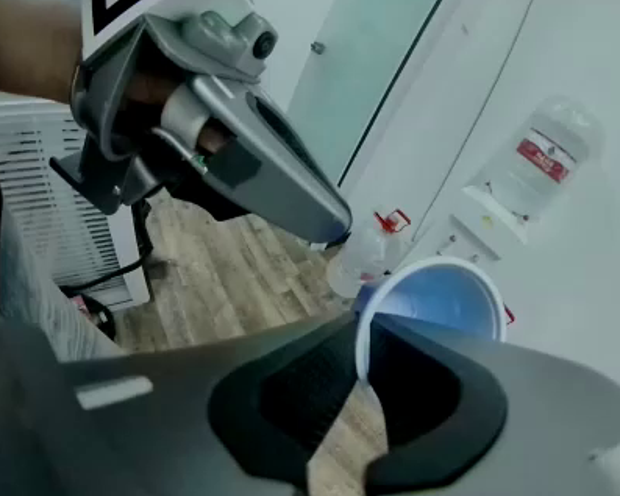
How much farther the point at 559,42 is than the cup located at 441,301 from the camera: 23cm.
From the viewpoint of this photo, the point at 434,294 is 13cm away.
The distance between the lens and the point at 181,116 is 9cm.
From the lens, the point at 448,139 is about 88cm away.
The point at 448,139 and the cup located at 441,301 sit about 108cm from each other.
